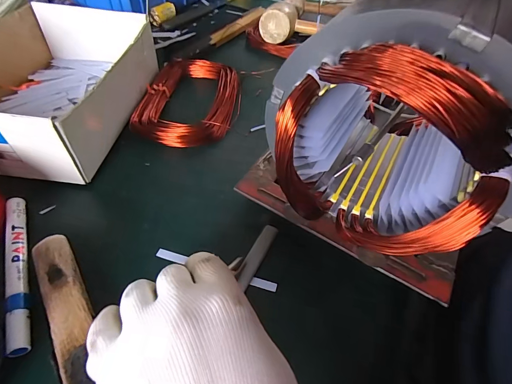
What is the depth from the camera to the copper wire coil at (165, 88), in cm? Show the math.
Edge pixels: (136, 107), (236, 107)
True size across the line of sight ≈ 13.5 cm
Size in pixels = 236 - 136 = 100 px
Focal length ≈ 300 px
Distance = focal length * true size / size in pixels = 300 * 13.5 / 100 = 40.5 cm
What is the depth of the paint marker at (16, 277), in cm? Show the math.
Edge pixels: (18, 197), (18, 356)
True size across the line of sight ≈ 13.2 cm
Size in pixels = 356 - 197 = 159 px
Distance = focal length * true size / size in pixels = 300 * 13.2 / 159 = 24.9 cm
